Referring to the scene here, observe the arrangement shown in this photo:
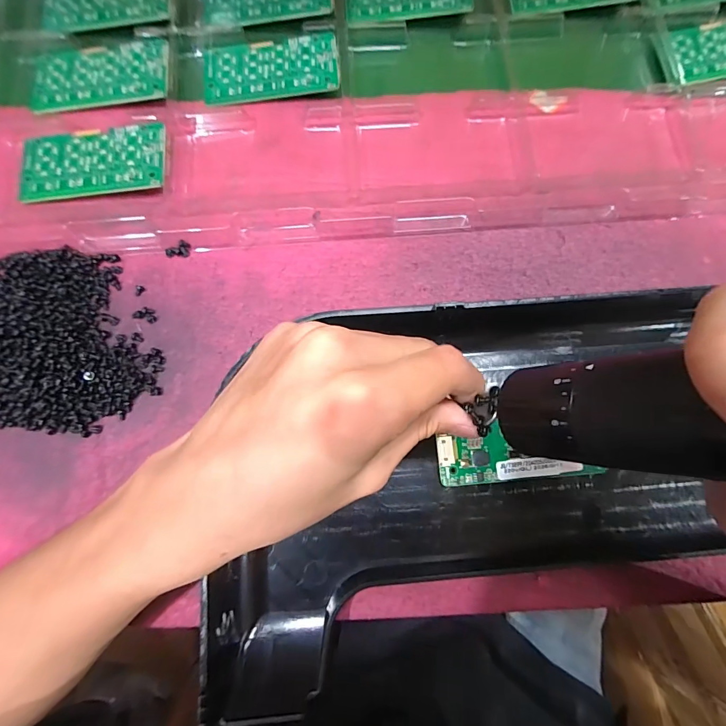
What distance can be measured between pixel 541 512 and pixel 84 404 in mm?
270

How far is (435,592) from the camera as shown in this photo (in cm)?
22.1

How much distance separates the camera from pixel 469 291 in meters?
0.260

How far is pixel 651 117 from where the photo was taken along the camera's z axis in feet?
0.946

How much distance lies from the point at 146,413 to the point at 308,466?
6.22 inches

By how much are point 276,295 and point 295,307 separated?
0.014 metres

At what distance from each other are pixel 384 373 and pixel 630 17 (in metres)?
0.383

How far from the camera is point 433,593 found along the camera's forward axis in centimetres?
22.1

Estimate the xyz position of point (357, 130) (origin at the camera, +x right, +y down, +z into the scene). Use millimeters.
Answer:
(-3, -161, 278)

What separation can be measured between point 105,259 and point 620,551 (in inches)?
13.91

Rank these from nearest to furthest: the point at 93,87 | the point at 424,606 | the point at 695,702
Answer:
the point at 424,606
the point at 93,87
the point at 695,702

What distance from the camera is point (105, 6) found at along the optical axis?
0.291 metres

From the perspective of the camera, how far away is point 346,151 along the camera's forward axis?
275mm

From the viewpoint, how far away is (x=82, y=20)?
28.8 cm

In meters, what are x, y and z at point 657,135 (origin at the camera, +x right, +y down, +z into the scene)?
(0.211, -0.163, 0.287)

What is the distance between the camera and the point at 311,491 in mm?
134

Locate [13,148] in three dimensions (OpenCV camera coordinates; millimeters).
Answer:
(-231, -141, 264)

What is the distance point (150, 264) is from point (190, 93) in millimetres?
127

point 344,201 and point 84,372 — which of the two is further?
point 344,201

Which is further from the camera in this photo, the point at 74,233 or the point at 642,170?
the point at 642,170

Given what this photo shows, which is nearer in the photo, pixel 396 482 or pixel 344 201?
pixel 396 482

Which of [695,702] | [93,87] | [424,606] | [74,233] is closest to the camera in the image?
[424,606]

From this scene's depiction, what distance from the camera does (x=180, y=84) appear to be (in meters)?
0.277
